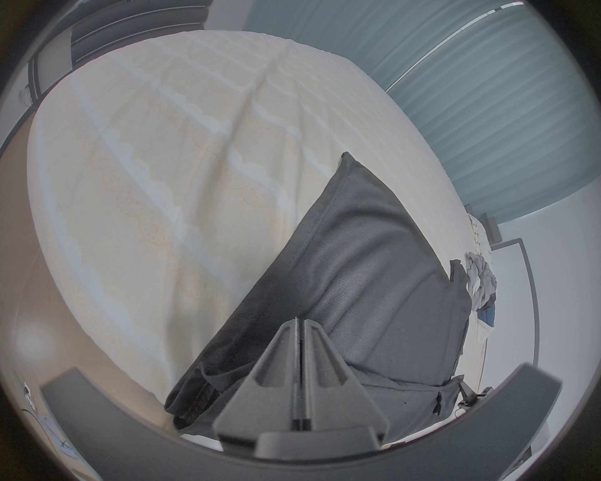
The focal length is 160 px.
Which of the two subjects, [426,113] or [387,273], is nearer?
[387,273]

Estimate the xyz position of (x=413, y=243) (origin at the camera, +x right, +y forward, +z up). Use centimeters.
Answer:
(17.6, 22.0, -0.4)

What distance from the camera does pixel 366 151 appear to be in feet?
0.832

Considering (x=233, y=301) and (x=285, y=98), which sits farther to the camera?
(x=285, y=98)

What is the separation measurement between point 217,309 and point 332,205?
135 mm

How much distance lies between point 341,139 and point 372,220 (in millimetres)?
142

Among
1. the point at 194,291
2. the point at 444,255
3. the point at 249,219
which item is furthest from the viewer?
the point at 444,255

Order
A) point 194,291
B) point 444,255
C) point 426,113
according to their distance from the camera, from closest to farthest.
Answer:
1. point 194,291
2. point 444,255
3. point 426,113

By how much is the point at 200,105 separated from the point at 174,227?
0.454 feet

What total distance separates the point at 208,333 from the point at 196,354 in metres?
0.017

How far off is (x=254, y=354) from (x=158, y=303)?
0.227 ft

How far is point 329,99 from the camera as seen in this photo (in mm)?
259

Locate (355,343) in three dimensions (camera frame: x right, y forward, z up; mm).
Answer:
(51, 129, -94)

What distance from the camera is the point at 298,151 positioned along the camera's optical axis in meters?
0.167

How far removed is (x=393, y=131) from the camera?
0.406m

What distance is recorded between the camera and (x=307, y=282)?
0.124 metres

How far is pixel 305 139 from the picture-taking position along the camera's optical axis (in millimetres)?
181

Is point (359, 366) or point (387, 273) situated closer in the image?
point (359, 366)

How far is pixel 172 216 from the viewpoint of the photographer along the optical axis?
0.094 metres

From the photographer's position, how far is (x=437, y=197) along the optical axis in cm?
43.5

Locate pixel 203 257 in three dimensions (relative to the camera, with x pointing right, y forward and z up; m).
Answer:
(-0.063, 0.097, -0.011)

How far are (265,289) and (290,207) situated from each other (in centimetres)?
7.3

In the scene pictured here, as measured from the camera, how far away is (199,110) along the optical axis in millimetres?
121
